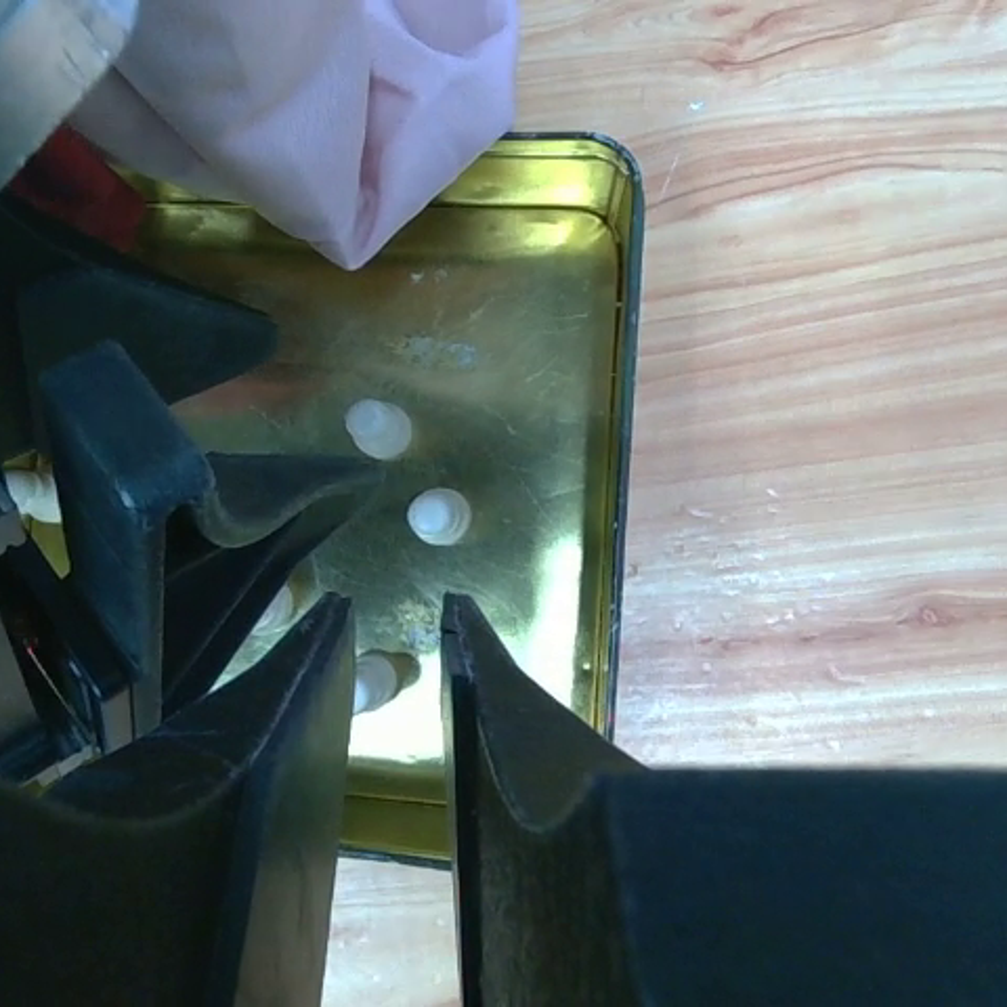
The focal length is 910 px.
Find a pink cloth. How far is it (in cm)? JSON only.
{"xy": [313, 110], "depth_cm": 15.4}
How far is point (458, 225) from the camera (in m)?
0.26
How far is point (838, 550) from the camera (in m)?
0.24
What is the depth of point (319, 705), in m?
0.11
